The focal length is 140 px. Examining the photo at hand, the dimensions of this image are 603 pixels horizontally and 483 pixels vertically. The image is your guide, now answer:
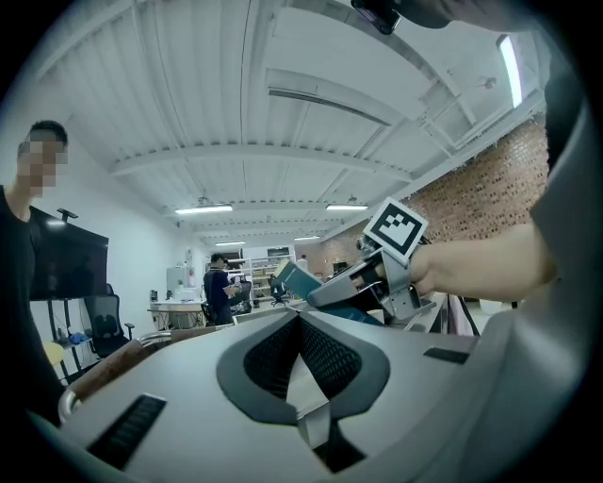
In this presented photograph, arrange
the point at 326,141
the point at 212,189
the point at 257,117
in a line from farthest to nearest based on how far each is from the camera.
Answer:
the point at 212,189, the point at 326,141, the point at 257,117

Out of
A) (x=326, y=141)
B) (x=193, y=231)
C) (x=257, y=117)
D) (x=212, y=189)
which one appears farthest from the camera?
(x=193, y=231)

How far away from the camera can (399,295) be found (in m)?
0.143

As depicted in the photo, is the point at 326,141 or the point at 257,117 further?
the point at 326,141

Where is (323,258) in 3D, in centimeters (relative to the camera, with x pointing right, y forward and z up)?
(87.1, 555.6, -70.2)

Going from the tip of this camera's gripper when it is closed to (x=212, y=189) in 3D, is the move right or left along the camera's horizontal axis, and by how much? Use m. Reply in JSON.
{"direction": "left", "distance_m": 1.746}

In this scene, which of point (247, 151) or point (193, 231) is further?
point (193, 231)

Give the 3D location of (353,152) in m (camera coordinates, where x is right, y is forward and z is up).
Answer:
(0.845, 2.014, 1.443)

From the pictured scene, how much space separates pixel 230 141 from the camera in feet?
5.048

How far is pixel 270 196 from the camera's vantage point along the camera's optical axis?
10.192ft

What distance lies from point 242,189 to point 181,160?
4.246 feet

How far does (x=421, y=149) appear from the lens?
1.786 metres

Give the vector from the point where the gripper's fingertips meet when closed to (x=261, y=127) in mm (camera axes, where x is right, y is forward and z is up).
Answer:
(-497, 1322, 1438)

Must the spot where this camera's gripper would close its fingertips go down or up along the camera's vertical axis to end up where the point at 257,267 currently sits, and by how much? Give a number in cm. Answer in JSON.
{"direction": "down", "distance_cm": 81.5}

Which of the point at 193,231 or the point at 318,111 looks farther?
the point at 193,231

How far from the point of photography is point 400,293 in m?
0.143

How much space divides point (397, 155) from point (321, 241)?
4105 mm

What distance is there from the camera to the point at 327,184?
114.54 inches

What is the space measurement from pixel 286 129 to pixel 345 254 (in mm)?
4190

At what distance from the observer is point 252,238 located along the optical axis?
4.754 metres

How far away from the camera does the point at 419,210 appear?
264.5 centimetres

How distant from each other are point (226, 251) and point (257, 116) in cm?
443.2

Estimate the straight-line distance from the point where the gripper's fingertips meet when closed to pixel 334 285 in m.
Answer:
0.068

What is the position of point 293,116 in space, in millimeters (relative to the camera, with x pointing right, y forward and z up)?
(-94, 1340, 1450)

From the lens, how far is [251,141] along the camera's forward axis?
5.321 ft

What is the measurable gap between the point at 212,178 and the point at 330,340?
9.340 ft

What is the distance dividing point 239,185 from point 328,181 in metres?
1.770
